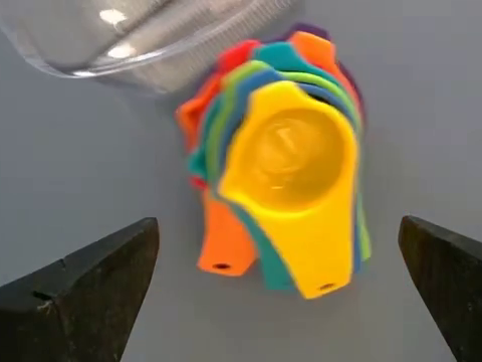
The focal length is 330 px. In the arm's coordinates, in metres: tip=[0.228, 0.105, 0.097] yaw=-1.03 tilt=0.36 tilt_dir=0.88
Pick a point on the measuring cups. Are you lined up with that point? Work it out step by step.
Measuring cups: pixel (282, 171)
Where the gripper would land: (291, 223)
Gap right in the image ≈ -0.004 m
Gap up in the image ≈ 0.022 m
Image right, in the arm's axes = (cos(yaw), sin(yaw)) = (cos(-1.03), sin(-1.03)) = (0.515, -0.857)
Image up, in the arm's axes = (-sin(yaw), cos(yaw)) = (0.857, 0.515)
Move = gap right · image right + gap up · image up = -0.004 · (0.515, -0.857) + 0.022 · (0.857, 0.515) = (0.017, 0.015) m
Goal = tip + move = (0.228, 0.105) + (0.017, 0.015) = (0.245, 0.120) m
Distance to move = √(0.017² + 0.015²) = 0.023 m
Lined up (within 0.02 m)? 0.023 ≥ 0.02, so no
